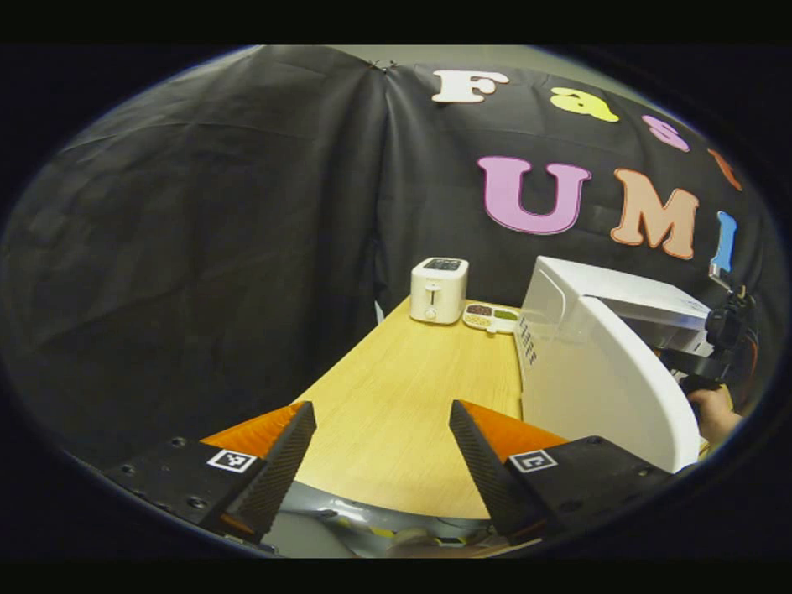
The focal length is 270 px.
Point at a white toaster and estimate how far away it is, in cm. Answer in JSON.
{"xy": [439, 289], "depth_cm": 59.5}
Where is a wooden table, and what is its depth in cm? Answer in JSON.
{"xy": [403, 394], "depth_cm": 40.4}
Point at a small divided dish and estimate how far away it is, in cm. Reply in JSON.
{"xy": [491, 318], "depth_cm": 66.3}
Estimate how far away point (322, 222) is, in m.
0.60
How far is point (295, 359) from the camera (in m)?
0.62
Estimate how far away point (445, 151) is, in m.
0.67
